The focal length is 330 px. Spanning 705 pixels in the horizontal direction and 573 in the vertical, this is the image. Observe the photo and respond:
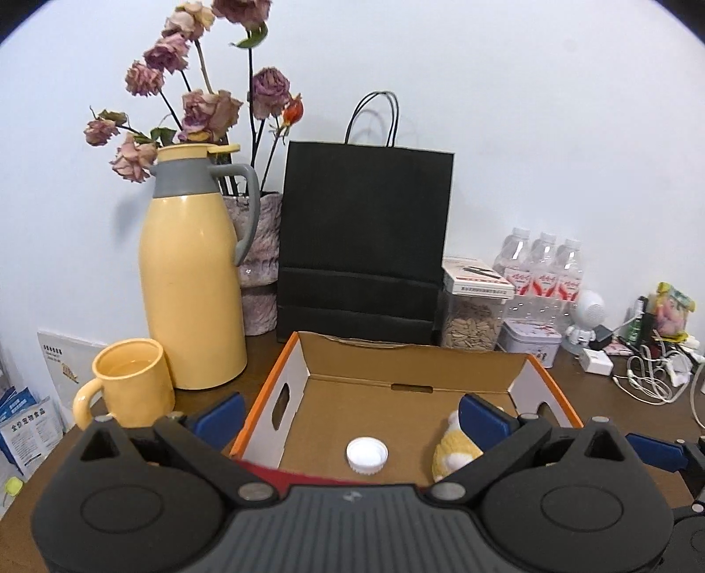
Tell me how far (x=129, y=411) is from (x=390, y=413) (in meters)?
0.311

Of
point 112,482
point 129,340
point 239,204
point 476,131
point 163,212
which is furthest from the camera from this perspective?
point 476,131

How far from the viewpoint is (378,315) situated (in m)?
0.513

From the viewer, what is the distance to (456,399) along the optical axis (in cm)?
42.0

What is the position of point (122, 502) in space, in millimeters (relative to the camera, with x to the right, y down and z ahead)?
(-46, 37, 45)

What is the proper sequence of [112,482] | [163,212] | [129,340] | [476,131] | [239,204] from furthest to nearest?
[476,131]
[239,204]
[129,340]
[163,212]
[112,482]

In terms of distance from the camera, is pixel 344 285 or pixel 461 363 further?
pixel 344 285

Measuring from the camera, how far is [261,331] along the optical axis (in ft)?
1.803

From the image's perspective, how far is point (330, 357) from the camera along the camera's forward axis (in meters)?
0.429

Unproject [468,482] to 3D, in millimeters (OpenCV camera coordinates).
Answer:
(25, 36, 63)

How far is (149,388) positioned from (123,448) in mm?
293

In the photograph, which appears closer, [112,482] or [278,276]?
[112,482]

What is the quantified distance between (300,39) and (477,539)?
0.683m

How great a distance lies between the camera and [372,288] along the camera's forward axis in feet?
1.638

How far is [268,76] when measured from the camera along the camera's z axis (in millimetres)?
323

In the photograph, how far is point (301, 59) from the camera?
450mm

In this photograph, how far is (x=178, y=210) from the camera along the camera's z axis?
1.052 feet

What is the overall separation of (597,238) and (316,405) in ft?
2.093

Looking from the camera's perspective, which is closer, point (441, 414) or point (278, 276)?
point (441, 414)

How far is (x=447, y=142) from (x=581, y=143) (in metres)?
0.294

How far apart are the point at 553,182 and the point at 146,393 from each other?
73.0cm

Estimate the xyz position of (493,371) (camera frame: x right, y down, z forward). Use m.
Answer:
(0.193, 0.073, 0.418)

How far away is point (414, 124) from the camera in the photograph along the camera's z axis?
0.493 meters
